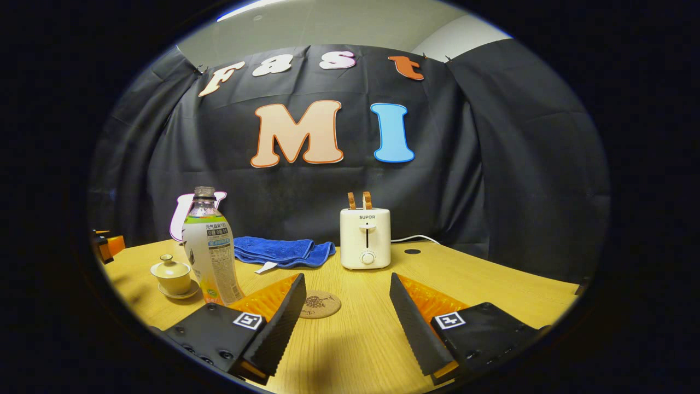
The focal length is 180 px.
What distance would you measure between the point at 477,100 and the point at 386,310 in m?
1.18

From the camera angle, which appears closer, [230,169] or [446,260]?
[446,260]

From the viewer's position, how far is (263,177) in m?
0.73

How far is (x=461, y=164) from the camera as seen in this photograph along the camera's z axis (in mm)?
740

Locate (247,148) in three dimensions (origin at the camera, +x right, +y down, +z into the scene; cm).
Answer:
(-49.6, -28.2, 71.2)

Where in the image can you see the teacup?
(173, 274)

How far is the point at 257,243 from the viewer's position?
0.59m

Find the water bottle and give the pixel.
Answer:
(210, 249)

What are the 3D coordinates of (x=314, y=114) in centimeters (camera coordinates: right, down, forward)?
(-16.4, -44.0, 70.0)

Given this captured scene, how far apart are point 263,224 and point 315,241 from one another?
27.1 centimetres

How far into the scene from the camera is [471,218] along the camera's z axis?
28.87 inches

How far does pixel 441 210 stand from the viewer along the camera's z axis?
0.76 metres

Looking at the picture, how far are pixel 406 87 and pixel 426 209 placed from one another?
747 millimetres

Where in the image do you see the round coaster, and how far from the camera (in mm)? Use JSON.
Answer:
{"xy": [321, 305], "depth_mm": 262}

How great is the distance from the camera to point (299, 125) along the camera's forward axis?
27.39 inches

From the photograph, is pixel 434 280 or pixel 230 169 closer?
pixel 434 280

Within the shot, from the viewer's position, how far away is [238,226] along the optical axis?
0.76m

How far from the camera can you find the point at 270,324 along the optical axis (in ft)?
0.20

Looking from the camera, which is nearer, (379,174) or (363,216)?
(363,216)

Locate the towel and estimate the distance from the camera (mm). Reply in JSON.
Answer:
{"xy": [281, 251], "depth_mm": 543}

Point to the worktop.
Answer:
(360, 345)

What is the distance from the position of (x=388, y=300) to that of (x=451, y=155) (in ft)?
2.65
